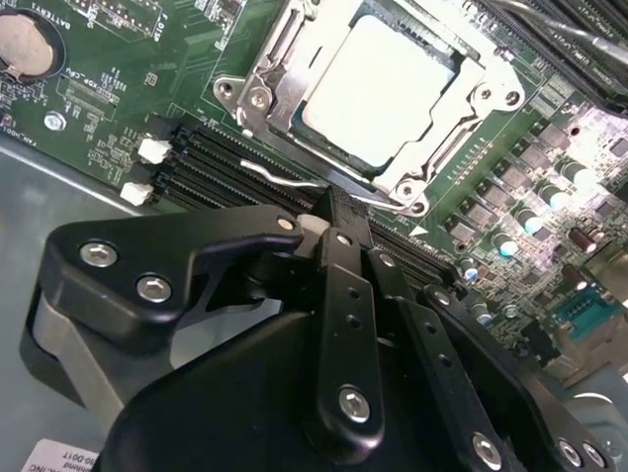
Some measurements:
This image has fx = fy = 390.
the chip at (377, 92) depth estimate (m): 0.142
range to point (271, 187) (m): 0.168
farther-by point (177, 58) vs point (175, 418) (m): 0.086
point (279, 400) distance from lens (m): 0.068
depth of point (417, 322) (m): 0.096
measured depth of point (162, 251) (m): 0.082
point (265, 18) range from camera (m): 0.136
spatial distance point (265, 18) to the chip at (377, 92) (m): 0.047
